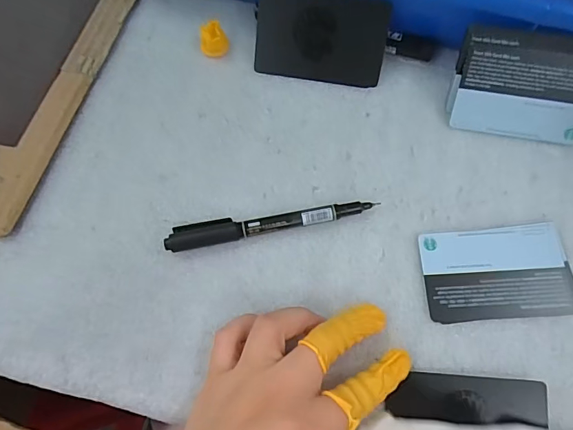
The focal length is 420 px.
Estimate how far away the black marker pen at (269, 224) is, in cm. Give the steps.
Edges: (163, 242), (378, 203)
Actual size parallel to the image plane: about 13.7 cm
Apparent size = sqrt((378 - 163)^2 + (242 - 203)^2) = 219 px
Depth = focal length * actual size / apparent size = 420 * 13.7 / 219 = 26.3 cm
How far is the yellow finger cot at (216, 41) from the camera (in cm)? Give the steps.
Edges: (214, 19), (214, 58)
Actual size parallel to the image plane: about 2.8 cm
Apparent size = 58 - 19 = 39 px
Depth = focal length * actual size / apparent size = 420 * 2.8 / 39 = 30.2 cm
